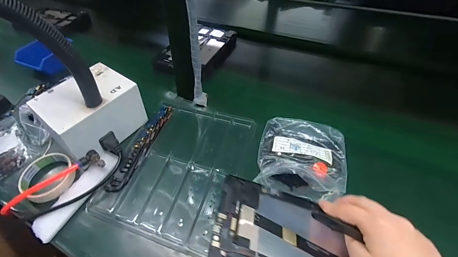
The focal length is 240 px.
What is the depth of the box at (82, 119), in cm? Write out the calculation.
Endpoints: (50, 134), (137, 84)
True size ≈ 19.5 cm
Size in pixels = √((137 - 50)² + (134 - 84)²) = 100 px
Distance from the camera = focal length × true size / size in pixels = 240 × 19.5 / 100 = 46.8 cm
